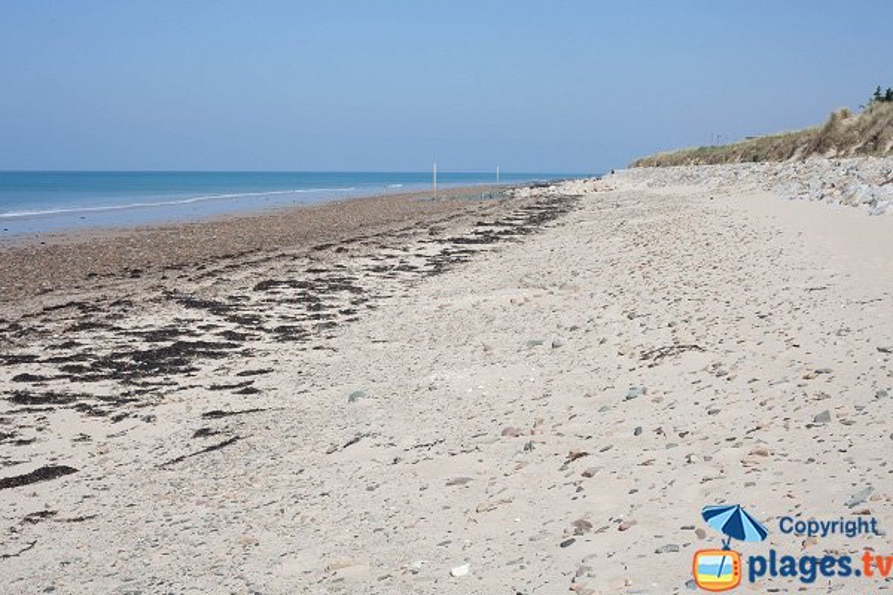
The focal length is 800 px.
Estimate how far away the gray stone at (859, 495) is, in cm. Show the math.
Edges: (845, 504), (874, 490)
Real size ~ 14.1 cm
Size in the image = sqrt((874 - 845)**2 + (504 - 490)**2) = 32 px
Distance = focal length * real size / size in the image = 800 * 14.1 / 32 = 352.5 cm
